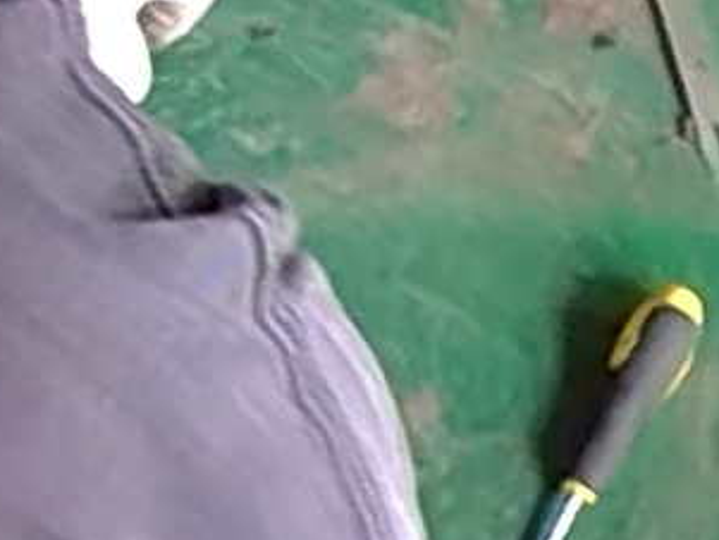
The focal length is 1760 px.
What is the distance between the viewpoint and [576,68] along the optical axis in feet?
2.945

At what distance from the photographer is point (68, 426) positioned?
281mm

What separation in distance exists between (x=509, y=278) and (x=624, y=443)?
104mm

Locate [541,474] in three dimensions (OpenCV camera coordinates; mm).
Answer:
(85, 96, 825)

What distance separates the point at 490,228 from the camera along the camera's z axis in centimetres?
86.9

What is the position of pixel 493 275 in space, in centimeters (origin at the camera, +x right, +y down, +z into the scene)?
(6.6, 0.3, 86.0)

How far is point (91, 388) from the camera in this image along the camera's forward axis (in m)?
0.285

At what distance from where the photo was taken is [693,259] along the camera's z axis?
0.864 meters

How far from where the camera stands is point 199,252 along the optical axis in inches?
12.12

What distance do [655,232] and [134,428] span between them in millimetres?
606

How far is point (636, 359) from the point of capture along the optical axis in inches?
32.11

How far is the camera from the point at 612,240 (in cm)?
86.8

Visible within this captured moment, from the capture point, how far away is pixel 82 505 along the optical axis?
0.285 metres

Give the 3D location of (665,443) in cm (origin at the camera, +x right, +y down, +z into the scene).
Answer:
(14.6, 8.2, 83.3)
